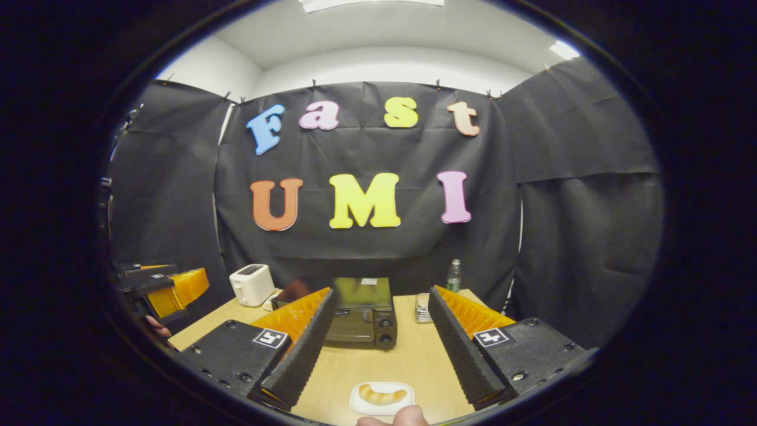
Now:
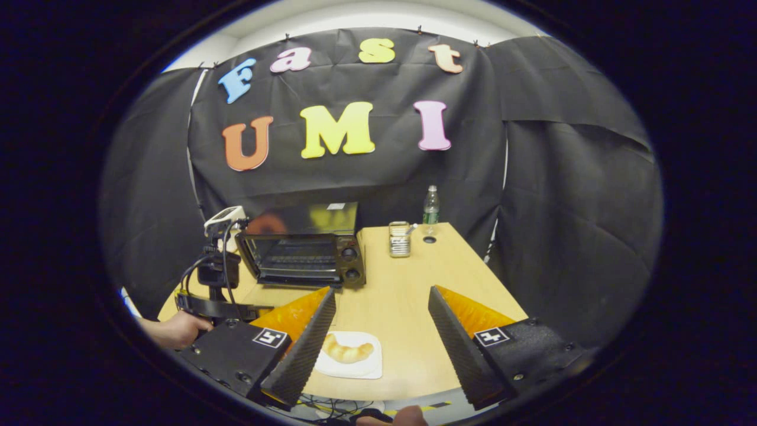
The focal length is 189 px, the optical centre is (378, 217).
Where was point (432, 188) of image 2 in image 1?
[455, 261]
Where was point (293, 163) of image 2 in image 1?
[321, 231]
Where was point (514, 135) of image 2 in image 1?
[528, 197]
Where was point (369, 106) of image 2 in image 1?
[395, 178]
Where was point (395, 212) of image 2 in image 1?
[419, 282]
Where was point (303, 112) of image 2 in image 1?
[332, 179]
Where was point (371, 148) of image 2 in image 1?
[397, 222]
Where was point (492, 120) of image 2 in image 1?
[507, 185]
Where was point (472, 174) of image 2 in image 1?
[491, 240]
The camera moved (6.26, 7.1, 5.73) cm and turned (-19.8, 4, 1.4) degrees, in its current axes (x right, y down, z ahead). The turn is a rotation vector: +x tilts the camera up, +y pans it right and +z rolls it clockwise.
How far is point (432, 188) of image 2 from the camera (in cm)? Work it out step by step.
In image 1: (455, 261)
Lens distortion: too large to triangulate
Depth by eye ≈ 73.3 cm
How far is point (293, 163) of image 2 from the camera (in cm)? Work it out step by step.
In image 1: (321, 231)
Lens distortion: too large to triangulate
Depth by eye ≈ 84.1 cm
